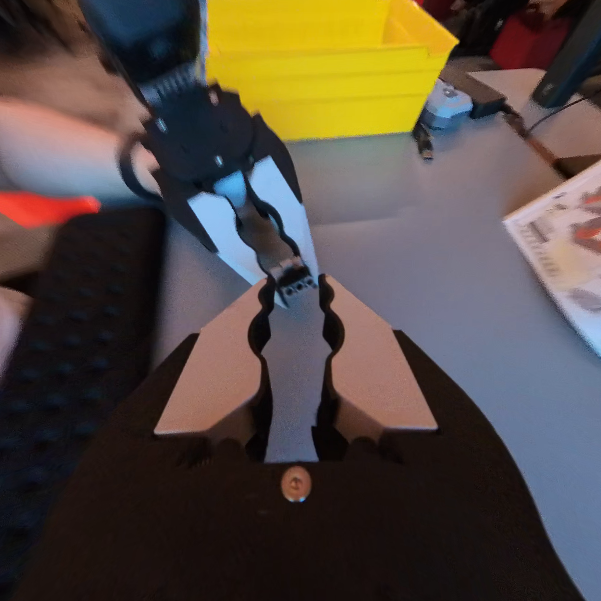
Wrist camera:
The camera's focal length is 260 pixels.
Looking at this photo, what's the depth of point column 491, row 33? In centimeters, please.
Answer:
~220.8 cm
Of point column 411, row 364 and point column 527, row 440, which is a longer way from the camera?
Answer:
point column 527, row 440
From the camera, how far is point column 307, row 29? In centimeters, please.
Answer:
~41.2 cm
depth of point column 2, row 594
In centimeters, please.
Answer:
~12.8 cm
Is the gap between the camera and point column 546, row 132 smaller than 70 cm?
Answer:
yes
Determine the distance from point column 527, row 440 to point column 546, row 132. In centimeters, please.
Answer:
~45.9 cm
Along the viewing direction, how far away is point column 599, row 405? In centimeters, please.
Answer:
~20.4 cm
